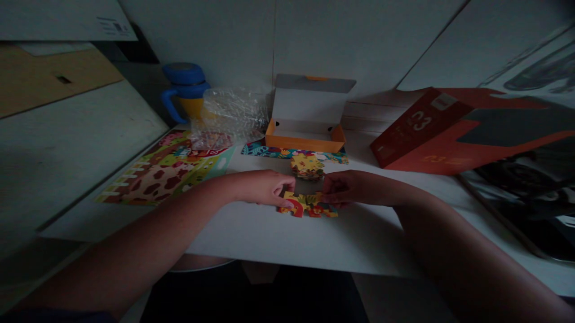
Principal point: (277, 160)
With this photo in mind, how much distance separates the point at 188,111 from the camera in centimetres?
40.6

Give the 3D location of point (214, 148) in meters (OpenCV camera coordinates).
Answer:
(-0.186, -0.045, 0.407)

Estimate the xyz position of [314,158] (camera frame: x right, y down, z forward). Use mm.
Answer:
(86, -4, 330)

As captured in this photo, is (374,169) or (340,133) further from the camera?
(340,133)

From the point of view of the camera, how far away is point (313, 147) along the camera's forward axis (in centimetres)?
41.6

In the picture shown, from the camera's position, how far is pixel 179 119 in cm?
40.9

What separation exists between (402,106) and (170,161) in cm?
69.3

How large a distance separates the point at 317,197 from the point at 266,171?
0.438 feet

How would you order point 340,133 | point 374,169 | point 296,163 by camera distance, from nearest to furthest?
point 296,163 → point 374,169 → point 340,133

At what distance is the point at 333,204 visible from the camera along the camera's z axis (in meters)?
0.271

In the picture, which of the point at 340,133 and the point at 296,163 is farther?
the point at 340,133

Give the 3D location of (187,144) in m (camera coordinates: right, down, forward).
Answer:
(-0.268, -0.058, 0.410)

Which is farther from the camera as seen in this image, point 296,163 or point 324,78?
point 324,78

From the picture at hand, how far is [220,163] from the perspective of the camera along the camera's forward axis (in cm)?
36.9

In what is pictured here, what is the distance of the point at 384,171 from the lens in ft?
1.202

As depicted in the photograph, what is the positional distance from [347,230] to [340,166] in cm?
19.7

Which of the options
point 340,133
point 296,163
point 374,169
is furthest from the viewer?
point 340,133

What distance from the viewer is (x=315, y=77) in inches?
15.19

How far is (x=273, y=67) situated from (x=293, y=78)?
65mm

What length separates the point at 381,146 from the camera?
401 mm

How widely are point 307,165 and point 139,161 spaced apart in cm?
42.9

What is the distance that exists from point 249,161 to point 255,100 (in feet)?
0.772

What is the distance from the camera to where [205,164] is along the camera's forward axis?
36.4 cm
